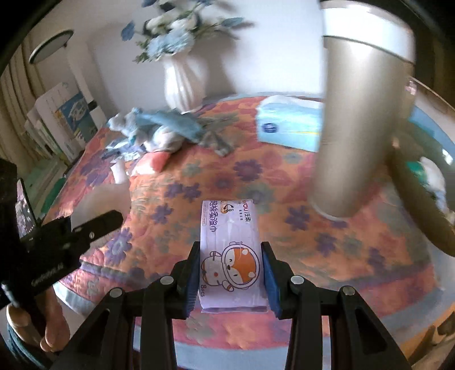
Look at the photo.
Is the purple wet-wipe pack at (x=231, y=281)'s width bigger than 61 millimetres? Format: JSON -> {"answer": false}
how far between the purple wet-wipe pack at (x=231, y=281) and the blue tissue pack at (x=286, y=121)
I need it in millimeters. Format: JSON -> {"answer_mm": 218}
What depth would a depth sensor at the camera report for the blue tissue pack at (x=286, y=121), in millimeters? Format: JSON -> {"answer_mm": 221}
